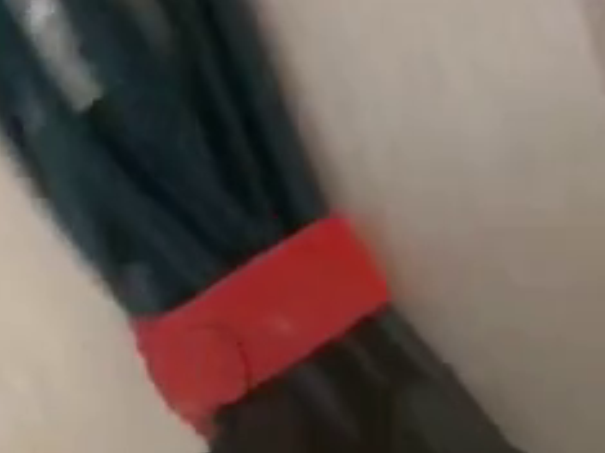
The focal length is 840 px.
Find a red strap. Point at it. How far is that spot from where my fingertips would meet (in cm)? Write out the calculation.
Where the fingertips would meet: at (352, 418), depth ≈ 10.9 cm
Red strap: at (217, 346), depth ≈ 9.9 cm
Forward = object depth - fingertip depth = 9.9 - 10.9 = -1.0 cm
Right of the fingertips ≈ -1.7 cm
Down from the fingertips ≈ -1.0 cm
Straight-line distance = √(forward² + right² + down²) = √((-1.0)² + (-1.7)² + (-1.0)²) = 2.2 cm
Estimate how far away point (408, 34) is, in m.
0.089
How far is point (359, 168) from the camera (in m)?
0.095
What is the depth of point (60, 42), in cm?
10.2
